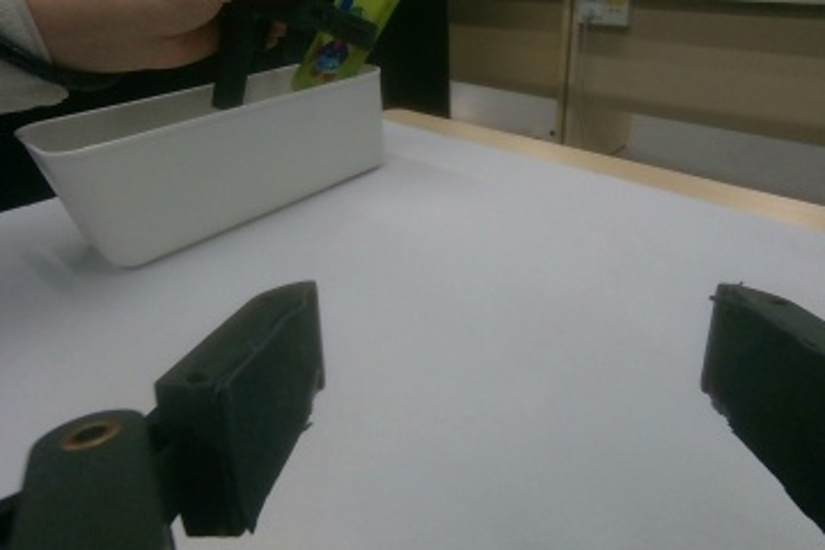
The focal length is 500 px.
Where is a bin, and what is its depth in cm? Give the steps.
Pixel: (198, 161)
Edges: (59, 200), (381, 128)
Span in pixels = sqrt((381 - 59)**2 + (200 - 128)**2) = 330 px
Real span ~ 26.1 cm
Depth = focal length * real span / span in pixels = 500 * 26.1 / 330 = 39.5 cm
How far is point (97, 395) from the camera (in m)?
0.271
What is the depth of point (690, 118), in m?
1.675
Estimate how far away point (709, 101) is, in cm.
161.6
